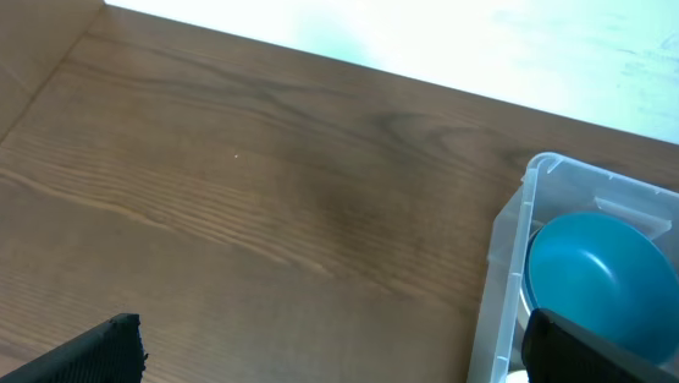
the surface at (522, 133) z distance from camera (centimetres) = 63.3
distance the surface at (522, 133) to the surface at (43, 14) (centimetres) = 74.8
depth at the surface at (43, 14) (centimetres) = 56.2
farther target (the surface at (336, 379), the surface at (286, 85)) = surface at (286, 85)
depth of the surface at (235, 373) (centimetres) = 45.1
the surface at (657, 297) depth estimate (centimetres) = 44.7
